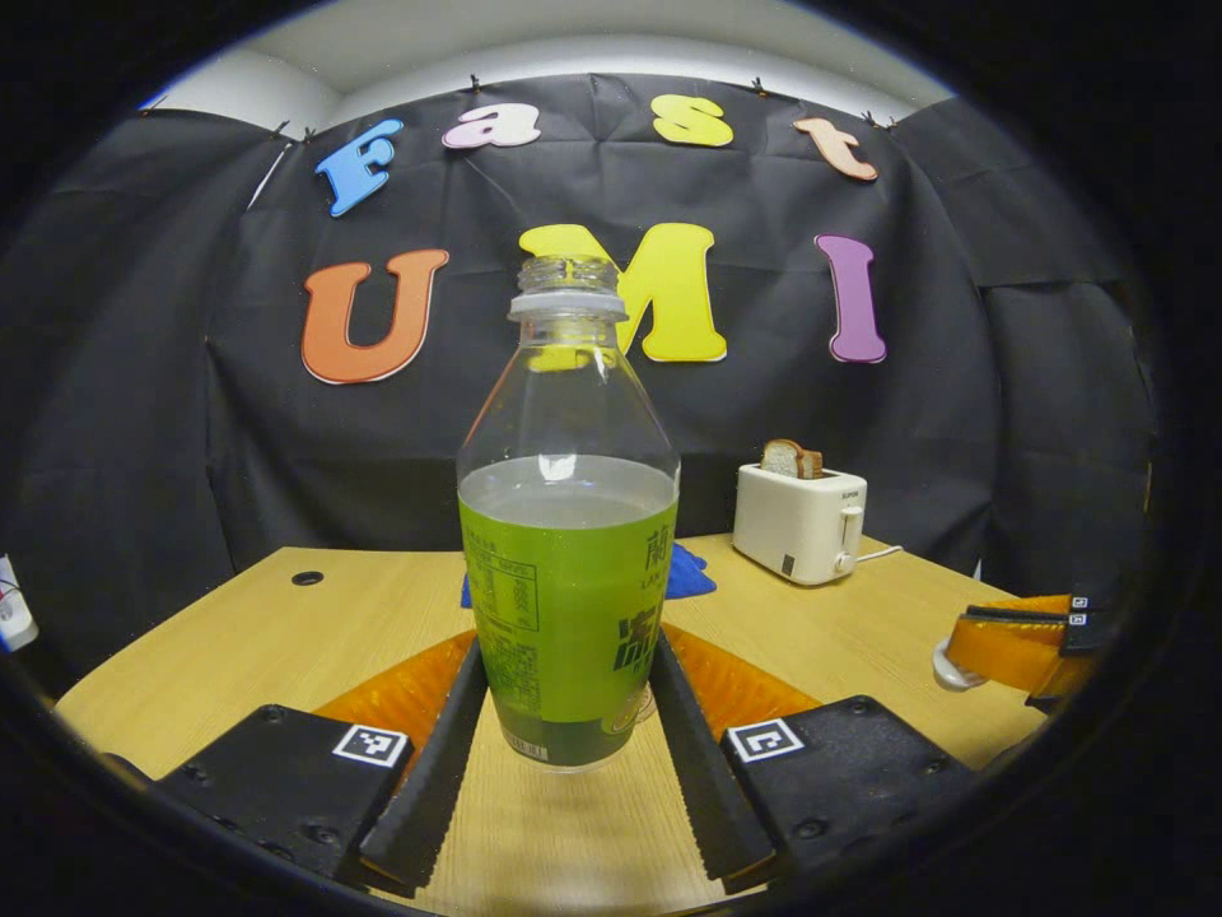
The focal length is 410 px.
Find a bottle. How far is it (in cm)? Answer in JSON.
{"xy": [565, 460], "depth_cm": 8.8}
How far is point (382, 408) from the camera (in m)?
0.61
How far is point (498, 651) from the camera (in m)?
0.10
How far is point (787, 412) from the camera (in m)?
0.62
